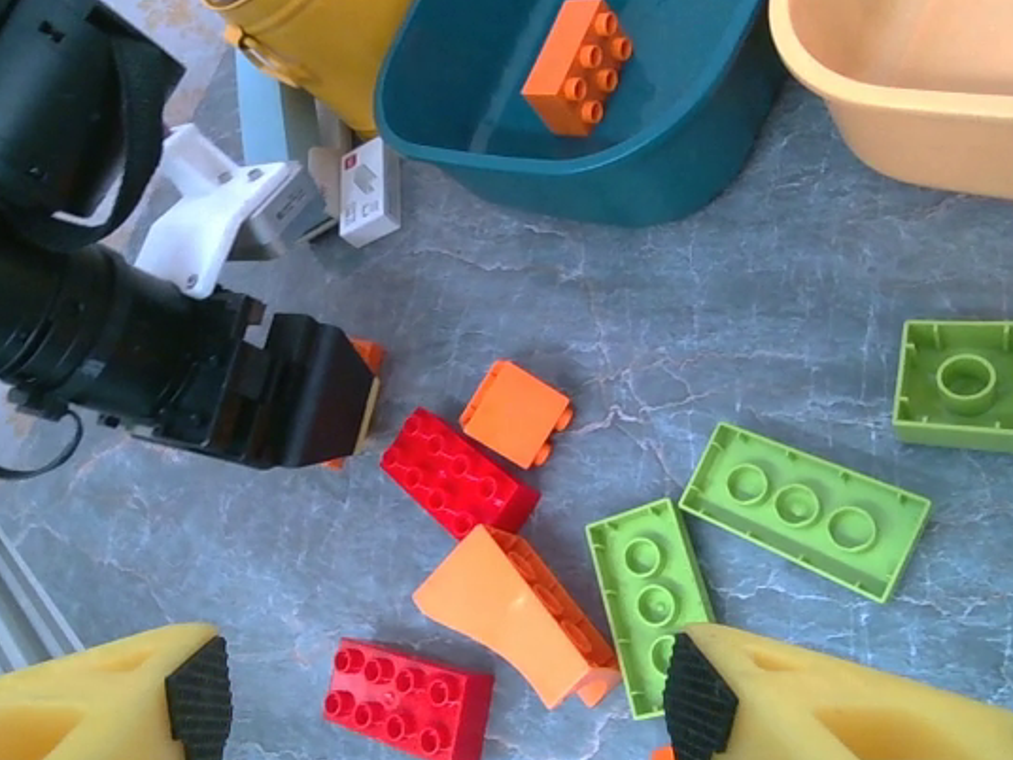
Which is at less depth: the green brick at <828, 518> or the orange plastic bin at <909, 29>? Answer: The green brick
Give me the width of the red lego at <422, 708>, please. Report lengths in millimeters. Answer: About 33 millimeters
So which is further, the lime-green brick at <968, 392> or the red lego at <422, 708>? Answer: The red lego
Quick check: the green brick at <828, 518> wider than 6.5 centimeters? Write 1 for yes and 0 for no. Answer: 0
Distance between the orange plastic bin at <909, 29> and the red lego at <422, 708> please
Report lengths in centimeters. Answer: About 29.6 centimeters
